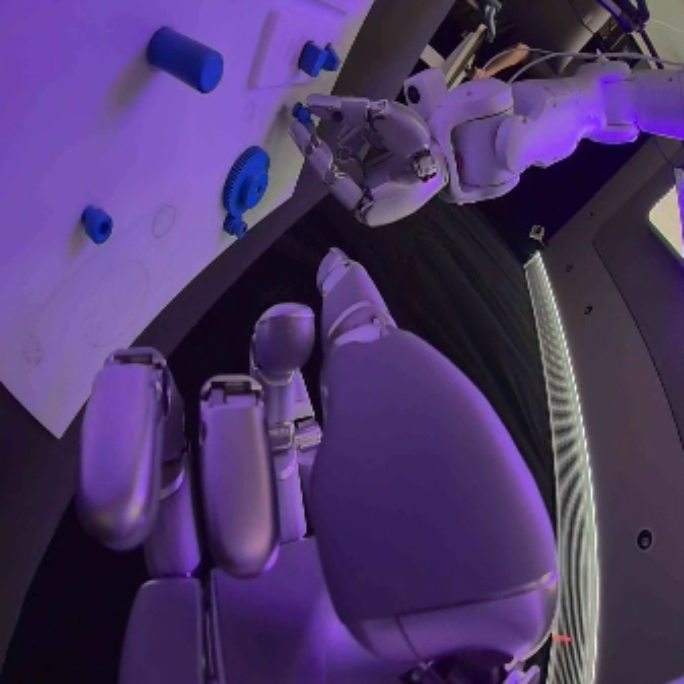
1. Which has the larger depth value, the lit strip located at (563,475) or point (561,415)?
point (561,415)
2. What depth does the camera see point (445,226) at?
about 171.0 cm
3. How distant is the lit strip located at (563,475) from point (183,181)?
about 215.4 cm
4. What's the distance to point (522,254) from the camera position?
about 277.9 cm
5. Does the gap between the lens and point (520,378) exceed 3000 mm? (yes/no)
no
